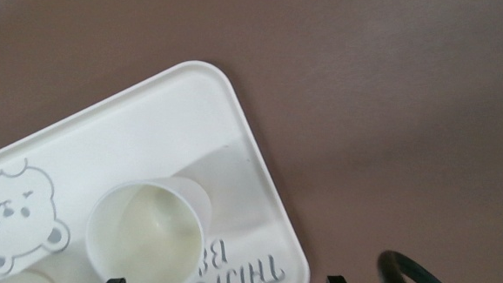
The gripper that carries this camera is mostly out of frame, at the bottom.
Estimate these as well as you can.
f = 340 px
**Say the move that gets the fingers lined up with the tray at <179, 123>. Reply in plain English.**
Correction is 1.8 in left and 3.0 in up.

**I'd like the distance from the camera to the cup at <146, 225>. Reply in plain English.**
Around 11.4 in.

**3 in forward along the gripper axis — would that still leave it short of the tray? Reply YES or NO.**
YES

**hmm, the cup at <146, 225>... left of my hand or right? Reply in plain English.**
Left, judging by the image.

